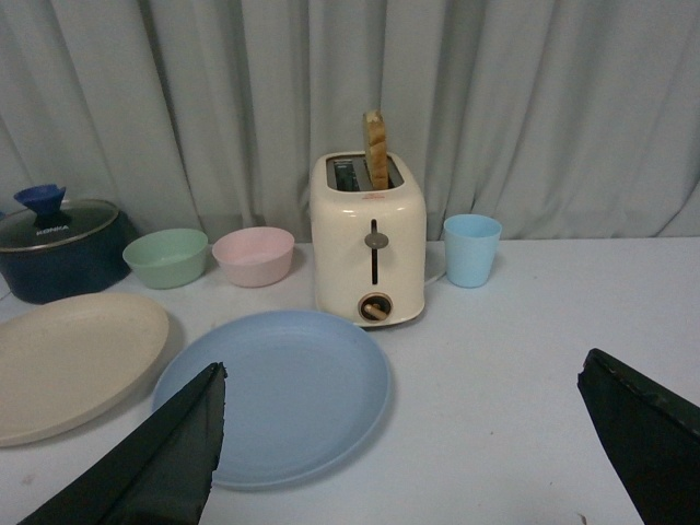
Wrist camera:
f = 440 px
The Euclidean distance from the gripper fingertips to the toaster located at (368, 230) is fourteen inches.
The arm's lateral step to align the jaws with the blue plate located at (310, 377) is two inches to the left.
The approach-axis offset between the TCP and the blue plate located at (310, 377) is ten inches.
